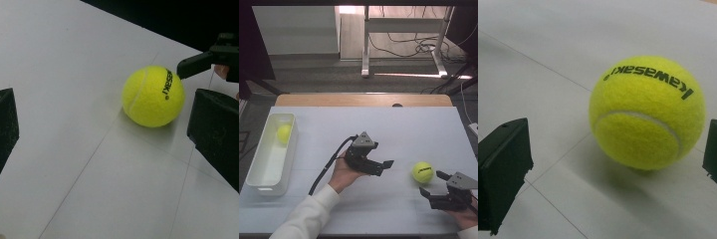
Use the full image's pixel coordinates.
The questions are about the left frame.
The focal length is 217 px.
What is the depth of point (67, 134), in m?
0.227
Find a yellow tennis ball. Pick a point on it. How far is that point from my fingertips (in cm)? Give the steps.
Where the fingertips would meet: pixel (99, 110), depth ≈ 10.8 cm
Yellow tennis ball: pixel (153, 98), depth ≈ 20.8 cm
Ahead = object depth - fingertip depth = 20.8 - 10.8 = 10.0 cm
Right of the fingertips ≈ 5.7 cm
Down from the fingertips ≈ -1.6 cm
Total distance = sqrt(ahead^2 + right^2 + down^2) = sqrt(10.0^2 + 5.7^2 + (-1.6)^2) = 11.6 cm
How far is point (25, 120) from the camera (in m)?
0.229
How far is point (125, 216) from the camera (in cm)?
18.5
